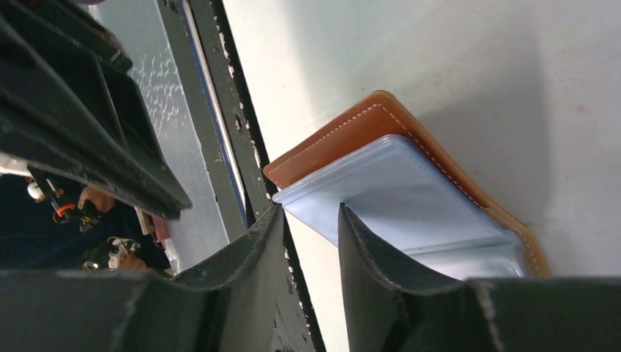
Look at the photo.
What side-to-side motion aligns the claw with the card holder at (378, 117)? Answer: 0.9 inches to the right.
